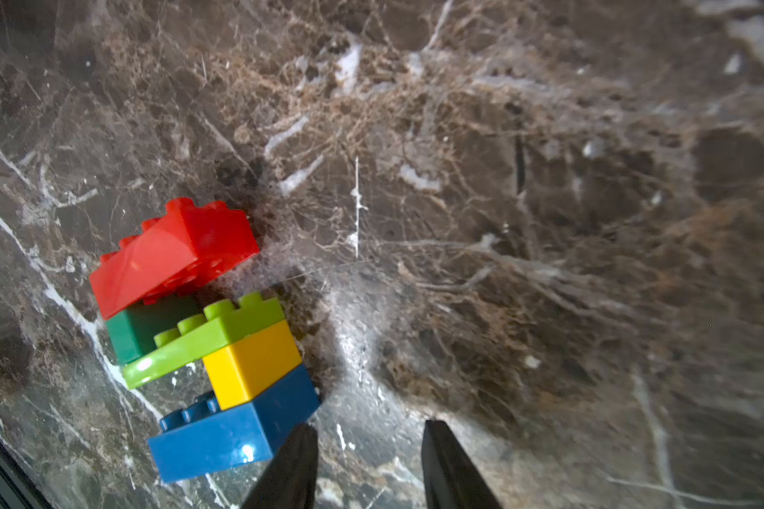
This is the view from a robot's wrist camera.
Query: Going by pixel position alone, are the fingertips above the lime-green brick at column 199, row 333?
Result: no
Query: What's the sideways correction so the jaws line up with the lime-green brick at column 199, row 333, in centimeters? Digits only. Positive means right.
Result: -6.2
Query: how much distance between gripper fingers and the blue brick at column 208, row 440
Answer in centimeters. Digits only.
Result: 6.4
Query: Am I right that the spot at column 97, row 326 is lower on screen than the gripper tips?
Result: no
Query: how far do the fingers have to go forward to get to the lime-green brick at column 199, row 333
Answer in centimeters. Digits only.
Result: 2.4
